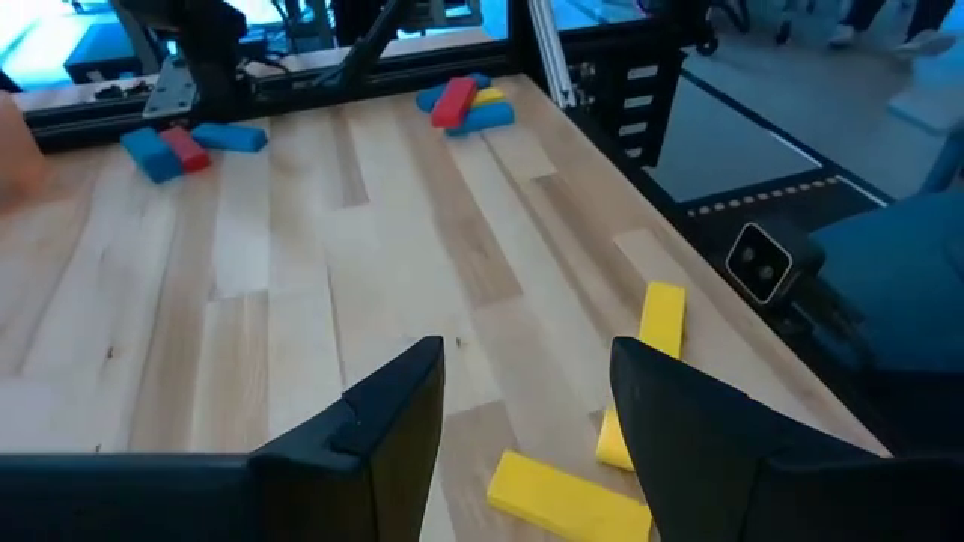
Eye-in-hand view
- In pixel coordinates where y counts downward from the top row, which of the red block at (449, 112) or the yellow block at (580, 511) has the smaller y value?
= the red block
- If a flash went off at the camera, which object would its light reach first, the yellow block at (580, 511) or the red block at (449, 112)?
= the yellow block
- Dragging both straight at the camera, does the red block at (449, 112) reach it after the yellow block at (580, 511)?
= yes
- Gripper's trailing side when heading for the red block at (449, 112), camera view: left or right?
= right
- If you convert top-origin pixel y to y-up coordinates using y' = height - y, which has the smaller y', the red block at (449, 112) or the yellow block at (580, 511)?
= the yellow block
